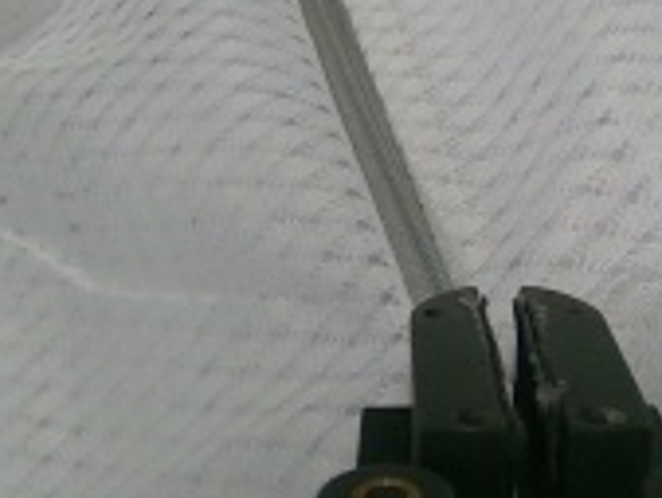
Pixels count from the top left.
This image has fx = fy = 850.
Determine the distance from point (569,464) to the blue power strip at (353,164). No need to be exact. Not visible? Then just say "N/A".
N/A
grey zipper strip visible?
Yes
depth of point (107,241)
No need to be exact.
About 18 cm from the camera.
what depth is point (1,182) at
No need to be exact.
Around 19 cm.
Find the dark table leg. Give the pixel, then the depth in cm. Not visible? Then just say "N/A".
N/A
